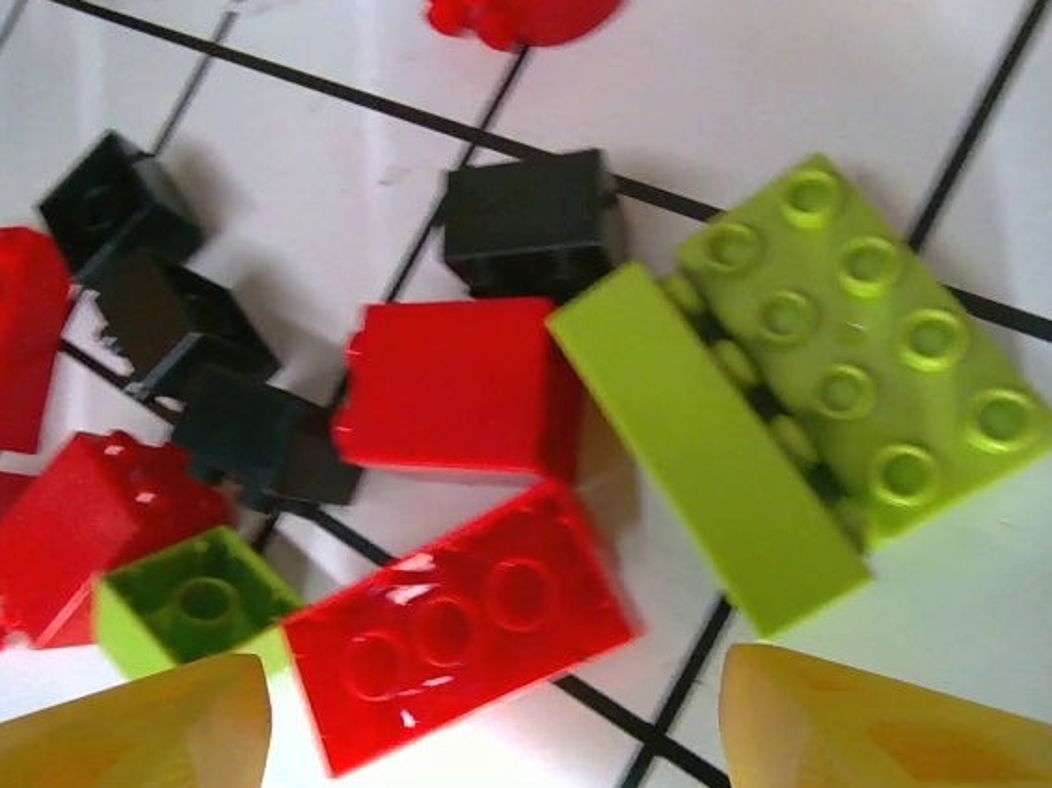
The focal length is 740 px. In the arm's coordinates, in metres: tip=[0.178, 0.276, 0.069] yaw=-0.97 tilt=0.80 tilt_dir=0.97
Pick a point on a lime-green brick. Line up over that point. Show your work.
Lime-green brick: pixel (903, 392)
Spot straight below the gripper: (568, 669)
Offset right in the picture ~ 0.058 m
Offset up in the picture ~ 0.043 m
Picture right, in the arm's axes = (cos(yaw), sin(yaw)) = (cos(-0.97), sin(-0.97)) = (0.565, -0.825)
Picture up, in the arm's axes = (-sin(yaw), cos(yaw)) = (0.825, 0.565)
Move = offset right * picture right + offset up * picture up = 0.058 * (0.565, -0.825) + 0.043 * (0.825, 0.565) = (0.068, -0.024) m
Target = tip + move = (0.178, 0.276) + (0.068, -0.024) = (0.246, 0.252) m
Distance to move = sqrt(0.068**2 + (-0.024)**2) = 0.072 m
Already lined up (within 0.02 m)? 0.072 >= 0.02, so no
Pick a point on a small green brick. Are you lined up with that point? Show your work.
Small green brick: pixel (782, 554)
Spot straight below the gripper: (568, 669)
Offset right in the picture ~ 0.037 m
Offset up in the picture ~ 0.017 m
Picture right, in the arm's axes = (cos(yaw), sin(yaw)) = (cos(-0.97), sin(-0.97)) = (0.565, -0.825)
Picture up, in the arm's axes = (-sin(yaw), cos(yaw)) = (0.825, 0.565)
Move = offset right * picture right + offset up * picture up = 0.037 * (0.565, -0.825) + 0.017 * (0.825, 0.565) = (0.035, -0.021) m
Target = tip + move = (0.178, 0.276) + (0.035, -0.021) = (0.213, 0.255) m
Distance to move = sqrt(0.035**2 + (-0.021)**2) = 0.041 m
Lined up (within 0.02 m)? 0.041 >= 0.02, so no
